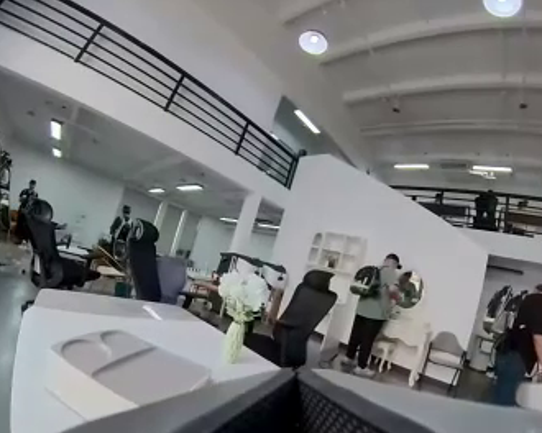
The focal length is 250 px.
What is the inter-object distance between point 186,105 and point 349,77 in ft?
14.396

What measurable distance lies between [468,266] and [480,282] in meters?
0.290

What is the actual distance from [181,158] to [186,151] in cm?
33.6

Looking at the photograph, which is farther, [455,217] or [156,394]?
[455,217]

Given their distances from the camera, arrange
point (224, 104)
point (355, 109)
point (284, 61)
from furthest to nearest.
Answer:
1. point (355, 109)
2. point (284, 61)
3. point (224, 104)

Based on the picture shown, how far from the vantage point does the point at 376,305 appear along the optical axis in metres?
2.870

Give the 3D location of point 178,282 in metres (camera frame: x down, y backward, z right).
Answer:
(0.633, -2.310, -0.919)

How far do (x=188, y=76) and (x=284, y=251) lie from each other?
11.821 ft

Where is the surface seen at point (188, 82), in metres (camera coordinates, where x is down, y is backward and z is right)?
(-2.185, -3.800, -1.352)

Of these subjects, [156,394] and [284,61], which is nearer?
[156,394]

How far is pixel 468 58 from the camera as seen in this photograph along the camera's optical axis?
4060 millimetres

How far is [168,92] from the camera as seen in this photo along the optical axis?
11.793 feet

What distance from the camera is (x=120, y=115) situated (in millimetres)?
3008

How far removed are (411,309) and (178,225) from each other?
601.0 cm

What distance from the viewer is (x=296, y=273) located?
458.5 centimetres

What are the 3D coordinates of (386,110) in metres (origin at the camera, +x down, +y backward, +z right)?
(-3.154, -6.553, 3.261)

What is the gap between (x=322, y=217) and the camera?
471.6 centimetres

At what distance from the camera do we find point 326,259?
14.016 feet

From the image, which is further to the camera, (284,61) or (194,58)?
(284,61)

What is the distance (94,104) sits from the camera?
9.013 ft

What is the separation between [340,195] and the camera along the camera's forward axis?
4632mm

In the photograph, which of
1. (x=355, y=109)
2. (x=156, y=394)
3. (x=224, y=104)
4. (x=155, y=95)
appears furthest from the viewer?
(x=355, y=109)

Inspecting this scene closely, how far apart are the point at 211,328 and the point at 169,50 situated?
420.4cm
